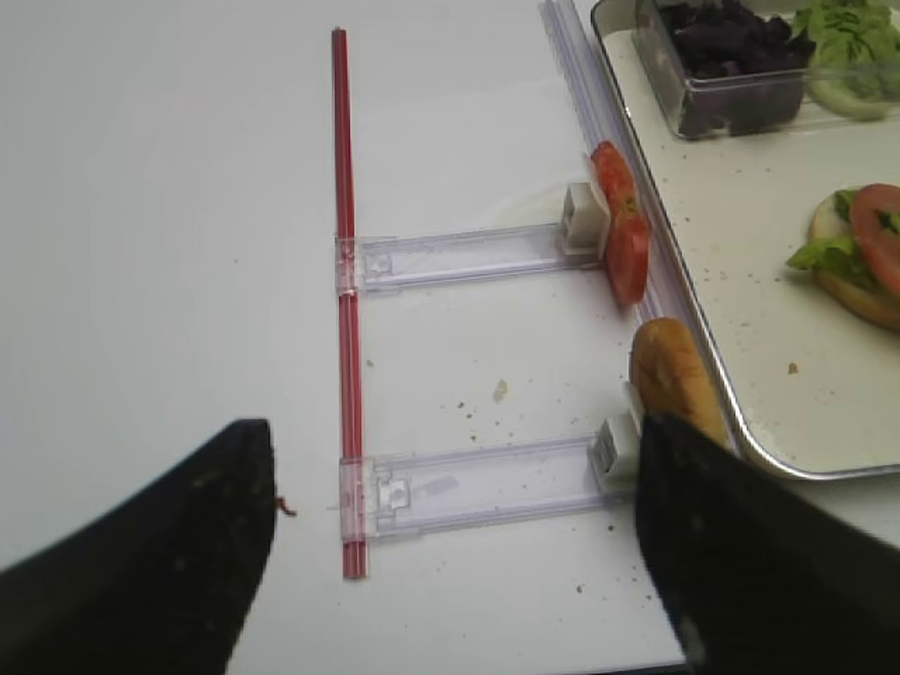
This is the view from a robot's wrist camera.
To center on the tray at pixel (x=807, y=373), the arm must translate right.
The Euclidean distance from the gripper fingertips to the thin red strip at pixel (x=348, y=305) is 0.253 m.
Relative to the camera, the tray at pixel (x=807, y=373) sits at a depth of 0.342 m.
The fingertips would draw level with the tomato slice at pixel (x=876, y=203) after a forward move of 0.245 m.
To be in line with the tomato slice at pixel (x=876, y=203), the fingertips should slide 0.219 m to the right.
